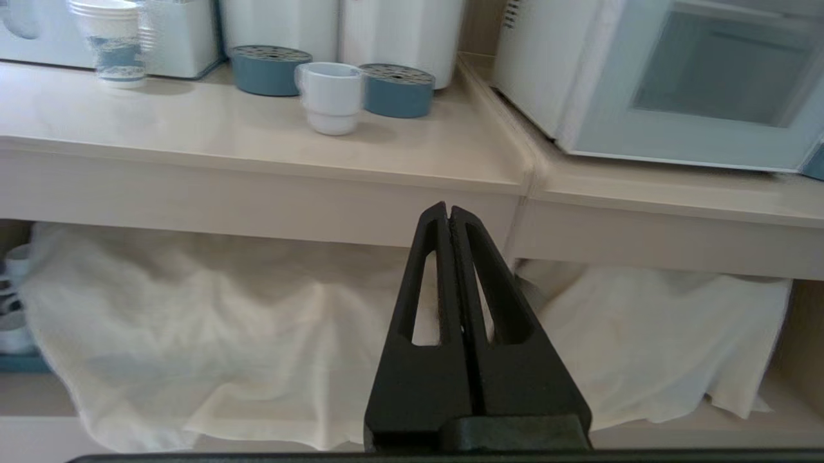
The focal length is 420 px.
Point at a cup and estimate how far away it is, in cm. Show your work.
Location: (330, 81)
Edges: (300, 99), (362, 99)
Apparent span = 362 - 300 = 62 px
True span ≈ 7.3 cm
Distance from the camera = focal length * true span / apparent span = 420 * 7.3 / 62 = 49.5 cm
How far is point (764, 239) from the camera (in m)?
0.557
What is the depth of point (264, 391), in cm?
72.5
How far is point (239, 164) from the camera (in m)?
0.448
